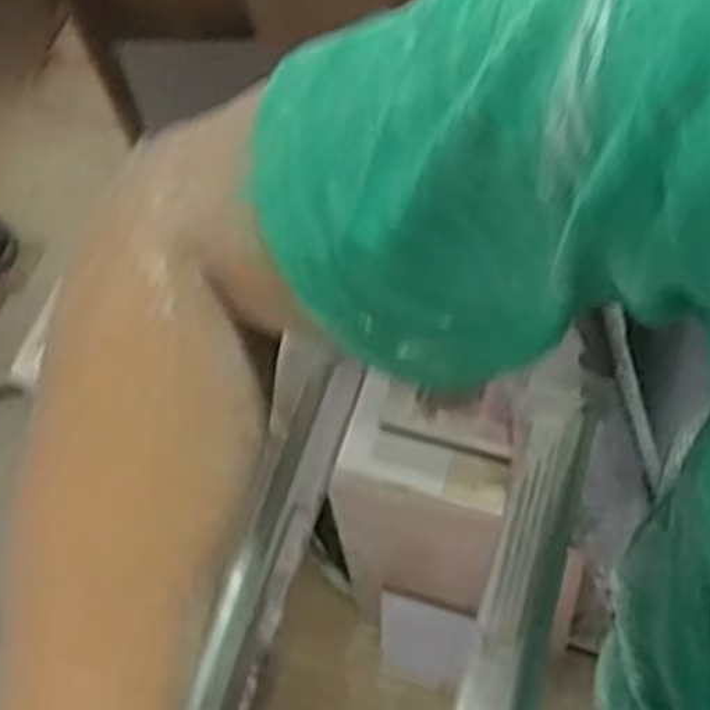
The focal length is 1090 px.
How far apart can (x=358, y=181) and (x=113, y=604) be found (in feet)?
0.515

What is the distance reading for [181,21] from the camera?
1.756m

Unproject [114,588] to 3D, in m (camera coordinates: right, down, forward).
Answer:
(-0.074, 0.072, 0.358)

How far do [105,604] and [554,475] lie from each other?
215 mm

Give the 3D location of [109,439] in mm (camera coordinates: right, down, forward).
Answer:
(-78, 26, 362)

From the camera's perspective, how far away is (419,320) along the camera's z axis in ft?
1.032

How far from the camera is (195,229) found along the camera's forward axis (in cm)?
36.7

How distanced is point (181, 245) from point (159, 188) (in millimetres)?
25

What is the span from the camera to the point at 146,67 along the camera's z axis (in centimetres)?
169.5

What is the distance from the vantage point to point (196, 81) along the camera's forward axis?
5.614ft

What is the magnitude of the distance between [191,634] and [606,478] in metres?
0.293

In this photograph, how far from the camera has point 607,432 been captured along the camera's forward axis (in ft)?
1.852

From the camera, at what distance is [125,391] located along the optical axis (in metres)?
0.364

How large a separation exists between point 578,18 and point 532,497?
11.90 inches

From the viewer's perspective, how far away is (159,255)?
37.2 centimetres

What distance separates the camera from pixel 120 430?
363 millimetres

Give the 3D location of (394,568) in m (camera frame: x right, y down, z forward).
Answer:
(0.078, 0.390, 2.061)

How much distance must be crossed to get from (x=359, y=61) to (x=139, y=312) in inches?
4.91
